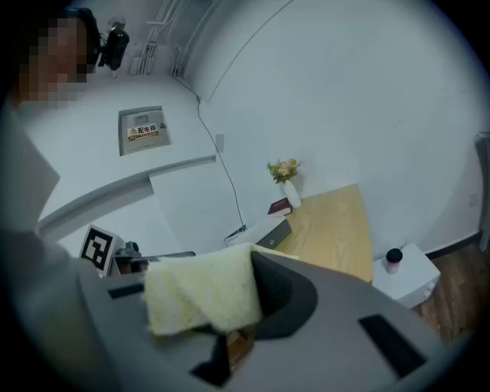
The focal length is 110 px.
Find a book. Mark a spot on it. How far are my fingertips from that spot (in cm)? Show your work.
Where the fingertips would meet: pixel (243, 249), depth ~ 10.7 cm
Book: pixel (281, 207), depth ~ 72.7 cm
Forward = object depth - fingertip depth = 72.7 - 10.7 = 62.0 cm
Right of the fingertips ~ 20.6 cm
Down from the fingertips ~ 2.7 cm
Straight-line distance = sqrt(forward**2 + right**2 + down**2) = sqrt(62.0**2 + 20.6**2 + 2.7**2) = 65.4 cm
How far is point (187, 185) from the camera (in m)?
0.942
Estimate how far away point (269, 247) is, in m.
0.428
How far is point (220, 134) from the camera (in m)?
1.094
